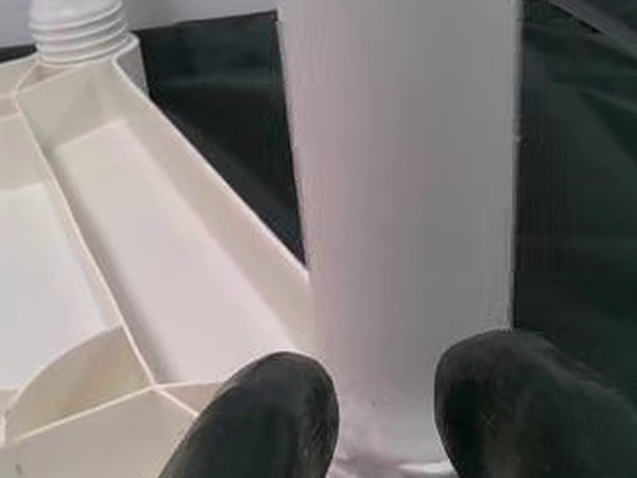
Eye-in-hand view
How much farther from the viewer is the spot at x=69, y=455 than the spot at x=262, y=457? 0.098 metres
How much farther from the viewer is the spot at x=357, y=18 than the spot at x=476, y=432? 0.026 metres
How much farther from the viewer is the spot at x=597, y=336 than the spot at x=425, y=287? 0.108 metres
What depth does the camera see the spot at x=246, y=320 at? 0.238 metres
